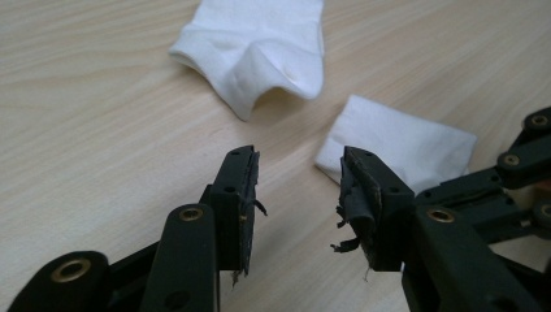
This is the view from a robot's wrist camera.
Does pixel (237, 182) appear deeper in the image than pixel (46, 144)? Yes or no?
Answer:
No
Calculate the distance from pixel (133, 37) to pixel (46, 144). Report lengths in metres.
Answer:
0.086 m
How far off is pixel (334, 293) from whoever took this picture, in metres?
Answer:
0.126 m
